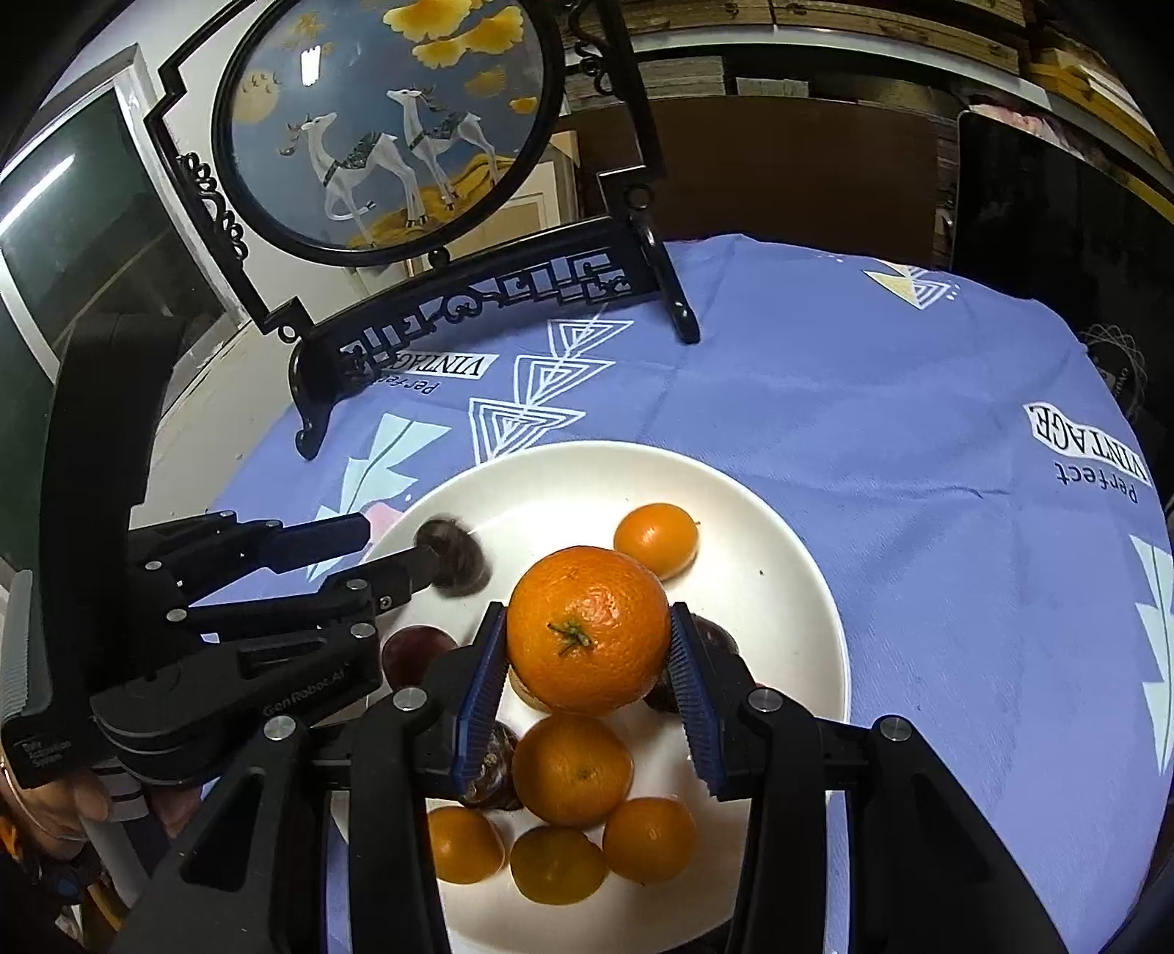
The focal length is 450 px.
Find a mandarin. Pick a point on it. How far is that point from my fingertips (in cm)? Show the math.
Where the fingertips would meet: at (593, 623), depth ≈ 12.9 cm
Mandarin: at (658, 534), depth ≈ 19.9 cm
Forward = object depth - fingertip depth = 19.9 - 12.9 = 7.0 cm
Right of the fingertips ≈ 2.9 cm
Down from the fingertips ≈ -2.1 cm
Distance = √(forward² + right² + down²) = √(7.0² + 2.9² + (-2.1)²) = 7.9 cm
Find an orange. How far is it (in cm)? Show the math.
Pixel: (588, 614)
Edge pixels: (507, 618), (668, 643)
Size in the image = √((668 - 507)² + (643 - 618)²) = 163 px
Actual size ≈ 3.9 cm
Depth = focal length · actual size / size in the image = 450 · 3.9 / 163 = 10.8 cm
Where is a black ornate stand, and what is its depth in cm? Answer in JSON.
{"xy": [613, 256], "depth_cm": 35.2}
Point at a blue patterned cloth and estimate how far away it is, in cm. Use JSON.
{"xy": [931, 428], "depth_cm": 22.6}
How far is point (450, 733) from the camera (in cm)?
6.7
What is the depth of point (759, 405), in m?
0.279
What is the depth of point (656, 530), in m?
0.200
